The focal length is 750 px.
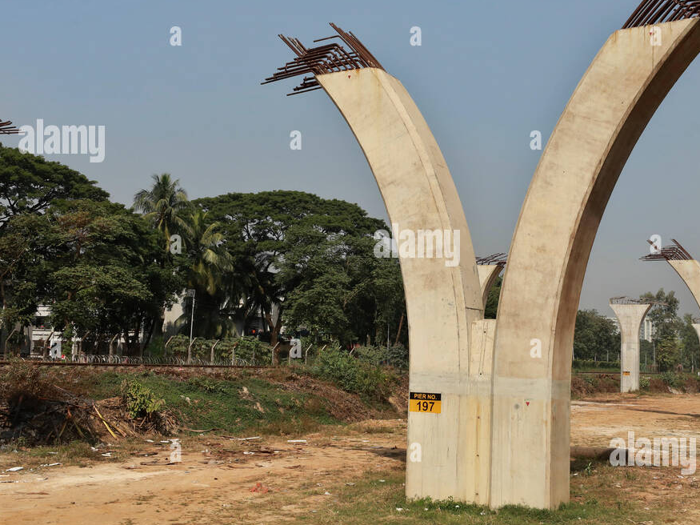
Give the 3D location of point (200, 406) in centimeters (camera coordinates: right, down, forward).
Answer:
(-408, 397, 2101)

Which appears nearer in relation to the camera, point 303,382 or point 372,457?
point 372,457

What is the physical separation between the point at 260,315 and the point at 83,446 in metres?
33.6

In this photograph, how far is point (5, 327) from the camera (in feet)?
98.3

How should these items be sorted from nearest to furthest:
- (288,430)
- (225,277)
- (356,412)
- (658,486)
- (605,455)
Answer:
(658,486)
(605,455)
(288,430)
(356,412)
(225,277)

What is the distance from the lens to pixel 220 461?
1577 cm

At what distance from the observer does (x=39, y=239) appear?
32460mm

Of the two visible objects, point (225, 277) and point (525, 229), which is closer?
point (525, 229)

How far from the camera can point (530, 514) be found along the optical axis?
9.45 m

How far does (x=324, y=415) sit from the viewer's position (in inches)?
968

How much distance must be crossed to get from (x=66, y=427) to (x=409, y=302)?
31.5 feet

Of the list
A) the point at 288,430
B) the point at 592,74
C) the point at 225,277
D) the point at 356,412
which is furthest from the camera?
the point at 225,277

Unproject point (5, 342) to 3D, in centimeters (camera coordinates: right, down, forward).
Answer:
(-1281, 299, 2930)

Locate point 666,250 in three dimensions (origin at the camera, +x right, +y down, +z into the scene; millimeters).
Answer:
(11882, -475, 27354)

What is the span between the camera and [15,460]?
14703 millimetres

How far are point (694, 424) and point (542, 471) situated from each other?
66.0ft

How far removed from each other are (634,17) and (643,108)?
114cm

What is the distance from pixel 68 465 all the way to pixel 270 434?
692 cm

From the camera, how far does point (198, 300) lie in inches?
1840

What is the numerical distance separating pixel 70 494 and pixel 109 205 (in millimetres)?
28902

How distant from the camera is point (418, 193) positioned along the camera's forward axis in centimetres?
1055

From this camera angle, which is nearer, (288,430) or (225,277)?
(288,430)

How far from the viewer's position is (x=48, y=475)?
13.4 m
